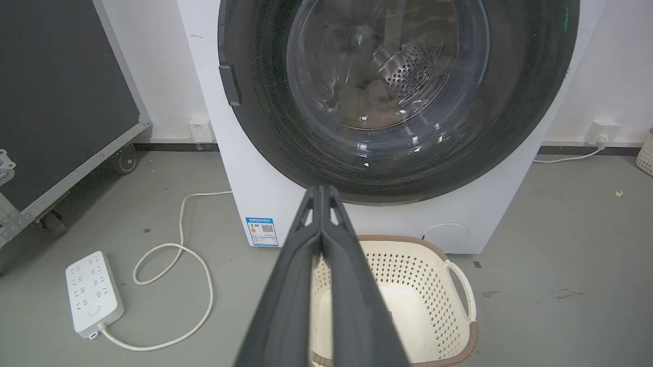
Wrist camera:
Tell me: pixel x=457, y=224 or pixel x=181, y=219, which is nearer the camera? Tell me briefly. Should be pixel x=457, y=224.
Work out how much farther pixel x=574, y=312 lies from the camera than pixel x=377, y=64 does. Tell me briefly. 113mm more distance.
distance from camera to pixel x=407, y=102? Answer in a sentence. It's about 452mm away.
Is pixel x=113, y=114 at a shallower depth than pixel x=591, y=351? no
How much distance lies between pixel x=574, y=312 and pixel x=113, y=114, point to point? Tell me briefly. About 1548mm, straight-line.
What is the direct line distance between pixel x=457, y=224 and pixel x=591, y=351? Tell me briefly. approx 366mm
